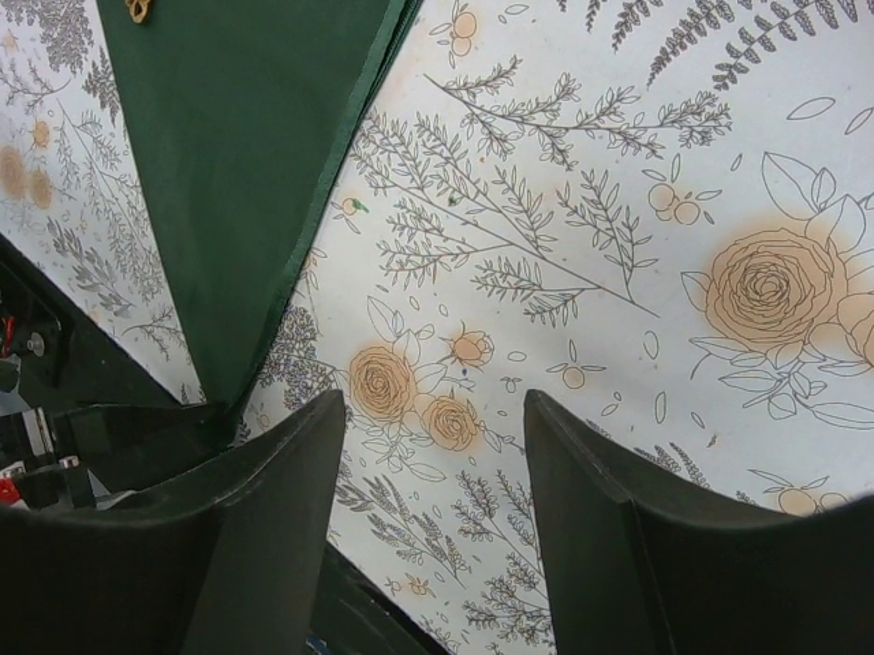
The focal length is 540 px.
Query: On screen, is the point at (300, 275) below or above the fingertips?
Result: The point at (300, 275) appears above the fingertips in the shot.
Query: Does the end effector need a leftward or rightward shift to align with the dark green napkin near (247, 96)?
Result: Going by the photo, left.
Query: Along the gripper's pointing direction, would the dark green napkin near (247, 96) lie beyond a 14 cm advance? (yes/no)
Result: Yes
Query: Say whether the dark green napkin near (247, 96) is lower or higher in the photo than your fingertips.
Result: In the photo, the dark green napkin near (247, 96) appears higher than the fingertips.
